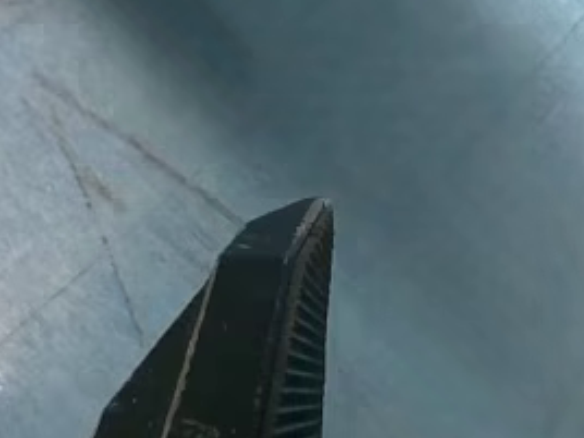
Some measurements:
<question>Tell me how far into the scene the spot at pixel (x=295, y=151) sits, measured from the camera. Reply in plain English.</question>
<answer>17.1 centimeters.</answer>
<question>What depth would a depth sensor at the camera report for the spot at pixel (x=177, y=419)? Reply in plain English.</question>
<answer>I'd estimate 7.0 centimeters.</answer>
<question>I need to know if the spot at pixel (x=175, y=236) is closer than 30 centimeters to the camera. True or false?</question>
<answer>True.</answer>
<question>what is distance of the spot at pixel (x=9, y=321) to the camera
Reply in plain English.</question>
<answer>That's 14.3 centimeters.</answer>
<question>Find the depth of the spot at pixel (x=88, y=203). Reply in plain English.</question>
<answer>15.3 centimeters, roughly.</answer>
